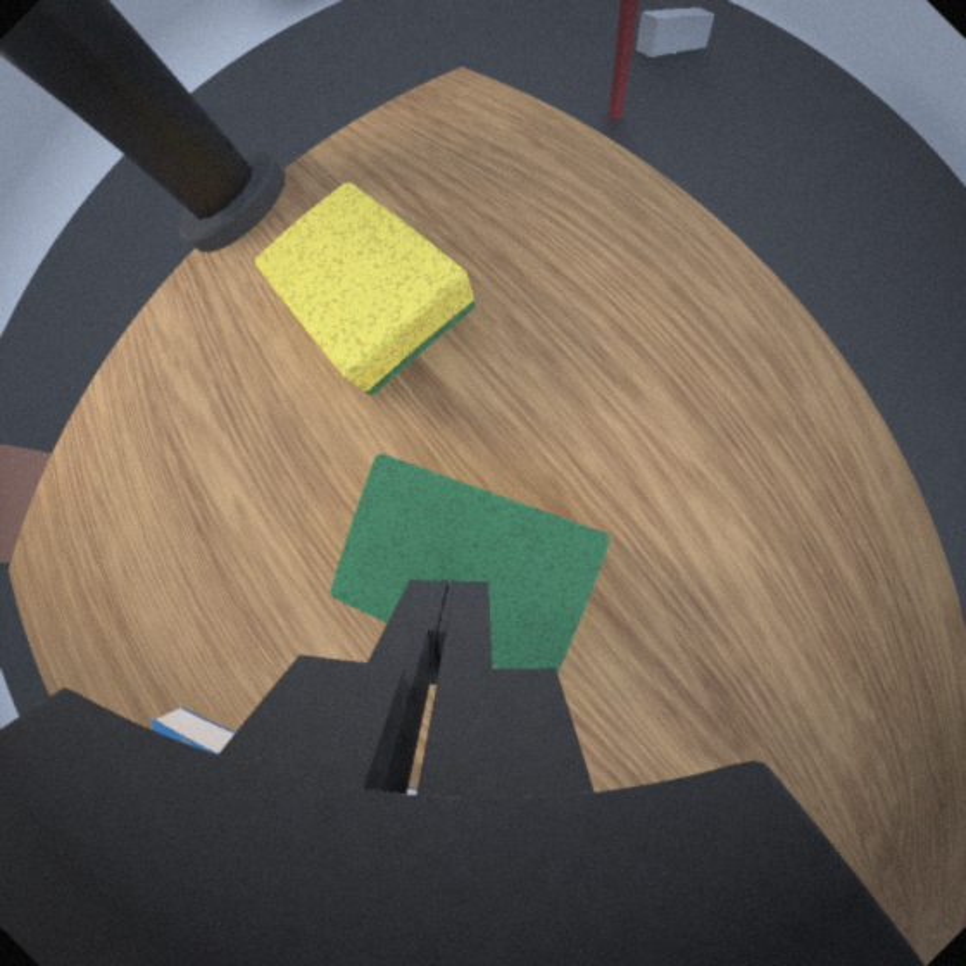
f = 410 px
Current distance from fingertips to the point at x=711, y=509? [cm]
Looks like 12.1 cm.
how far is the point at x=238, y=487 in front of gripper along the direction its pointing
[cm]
6.7 cm.
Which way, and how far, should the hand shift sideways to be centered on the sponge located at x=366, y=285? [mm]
From here, 41 mm to the left.
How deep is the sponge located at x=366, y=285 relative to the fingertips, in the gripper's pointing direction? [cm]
I'd say 4.5 cm.
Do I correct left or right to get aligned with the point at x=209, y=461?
Left!
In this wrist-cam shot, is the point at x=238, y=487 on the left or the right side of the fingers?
Hmm, left.
